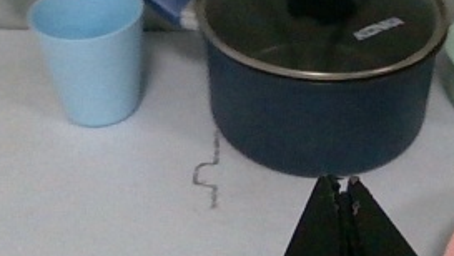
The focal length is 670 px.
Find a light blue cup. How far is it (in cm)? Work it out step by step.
Pixel: (87, 24)
Endpoints: (45, 54), (140, 54)
Span in pixels = 140 − 45 = 95 px
True span ≈ 6.3 cm
Distance = focal length × true span ÷ span in pixels = 670 × 6.3 ÷ 95 = 44.4 cm
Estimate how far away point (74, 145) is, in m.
0.465
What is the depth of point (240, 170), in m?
0.447
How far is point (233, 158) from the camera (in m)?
0.456
